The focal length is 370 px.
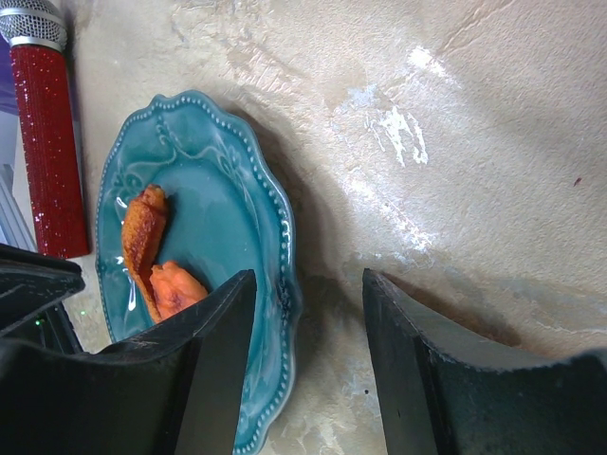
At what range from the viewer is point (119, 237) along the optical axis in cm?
25.5

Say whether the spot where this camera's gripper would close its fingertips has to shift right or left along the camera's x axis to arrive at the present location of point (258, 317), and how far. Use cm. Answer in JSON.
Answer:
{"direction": "left", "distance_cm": 2.4}

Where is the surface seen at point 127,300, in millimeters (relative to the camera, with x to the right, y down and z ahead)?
(-129, 47, 260)

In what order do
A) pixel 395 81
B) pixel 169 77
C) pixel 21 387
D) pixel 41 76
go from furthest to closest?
pixel 41 76 > pixel 169 77 > pixel 395 81 > pixel 21 387

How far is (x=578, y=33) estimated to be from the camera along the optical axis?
0.10 m

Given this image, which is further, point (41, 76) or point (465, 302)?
point (41, 76)

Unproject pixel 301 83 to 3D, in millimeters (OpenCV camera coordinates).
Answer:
(-5, -68, 168)

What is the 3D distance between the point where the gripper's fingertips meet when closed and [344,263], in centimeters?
2.0

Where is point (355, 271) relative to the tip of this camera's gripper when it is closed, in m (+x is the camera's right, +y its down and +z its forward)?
(0.020, -0.002, 0.008)

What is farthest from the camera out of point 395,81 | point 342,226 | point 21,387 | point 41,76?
point 41,76

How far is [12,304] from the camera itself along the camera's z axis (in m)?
0.23

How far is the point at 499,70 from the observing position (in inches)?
4.56

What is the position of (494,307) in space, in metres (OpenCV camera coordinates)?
(0.061, 0.025, 0.122)

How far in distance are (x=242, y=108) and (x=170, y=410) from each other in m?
0.16

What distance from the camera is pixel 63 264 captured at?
257 millimetres

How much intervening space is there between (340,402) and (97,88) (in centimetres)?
31.1

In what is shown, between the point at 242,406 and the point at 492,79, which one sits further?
the point at 242,406

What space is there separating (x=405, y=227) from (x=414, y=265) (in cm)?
1.5

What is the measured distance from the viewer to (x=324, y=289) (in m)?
0.17

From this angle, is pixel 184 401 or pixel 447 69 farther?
pixel 447 69

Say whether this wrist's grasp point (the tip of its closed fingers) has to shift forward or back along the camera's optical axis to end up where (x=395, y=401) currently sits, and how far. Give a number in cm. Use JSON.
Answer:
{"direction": "back", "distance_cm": 5.6}

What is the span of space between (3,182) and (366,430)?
642mm

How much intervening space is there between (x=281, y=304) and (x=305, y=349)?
4.0 cm

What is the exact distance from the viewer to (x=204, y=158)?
19.4 cm

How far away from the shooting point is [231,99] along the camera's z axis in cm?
20.0

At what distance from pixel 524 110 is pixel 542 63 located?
0.044 ft

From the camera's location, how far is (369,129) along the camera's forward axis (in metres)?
0.15
